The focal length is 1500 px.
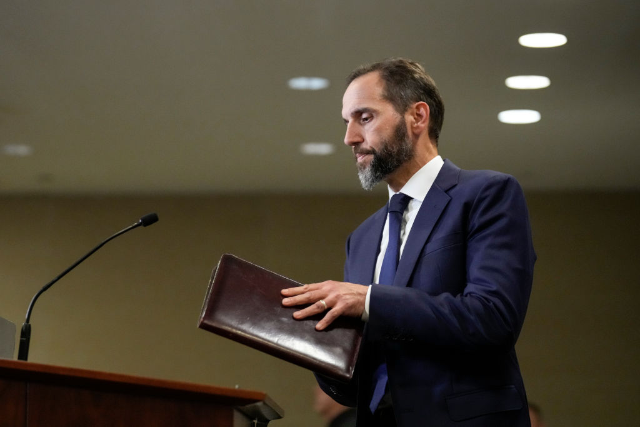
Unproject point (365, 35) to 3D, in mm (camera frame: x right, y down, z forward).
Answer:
(294, -1140, 9609)

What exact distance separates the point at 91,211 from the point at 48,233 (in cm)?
45

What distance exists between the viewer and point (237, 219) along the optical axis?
13.8 m

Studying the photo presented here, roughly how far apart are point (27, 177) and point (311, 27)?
15.6 ft

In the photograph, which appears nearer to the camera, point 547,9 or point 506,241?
point 506,241

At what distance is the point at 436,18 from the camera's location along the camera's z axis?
9.19 metres

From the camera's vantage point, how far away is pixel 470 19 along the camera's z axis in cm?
919

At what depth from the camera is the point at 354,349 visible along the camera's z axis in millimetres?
2891

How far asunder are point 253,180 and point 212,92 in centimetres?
244

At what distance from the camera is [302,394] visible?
13.2 meters

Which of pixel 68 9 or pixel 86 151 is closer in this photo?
pixel 68 9

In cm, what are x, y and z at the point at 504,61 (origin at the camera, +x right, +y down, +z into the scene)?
(127, -104, 1033)

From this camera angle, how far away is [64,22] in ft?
31.0

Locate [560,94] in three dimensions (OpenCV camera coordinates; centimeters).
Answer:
(179, -89, 1121)

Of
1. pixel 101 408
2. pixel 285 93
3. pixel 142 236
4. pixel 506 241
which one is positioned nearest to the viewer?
pixel 101 408

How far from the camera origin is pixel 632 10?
916 centimetres

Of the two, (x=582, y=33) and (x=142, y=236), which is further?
(x=142, y=236)

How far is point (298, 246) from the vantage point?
534 inches

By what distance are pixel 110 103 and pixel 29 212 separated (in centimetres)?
279

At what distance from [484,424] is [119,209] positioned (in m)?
11.3

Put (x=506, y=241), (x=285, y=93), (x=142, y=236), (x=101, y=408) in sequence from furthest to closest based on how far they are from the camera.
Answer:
(x=142, y=236) > (x=285, y=93) > (x=506, y=241) > (x=101, y=408)

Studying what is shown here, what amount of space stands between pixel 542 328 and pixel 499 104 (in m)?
2.50

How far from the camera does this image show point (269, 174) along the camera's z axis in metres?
13.3
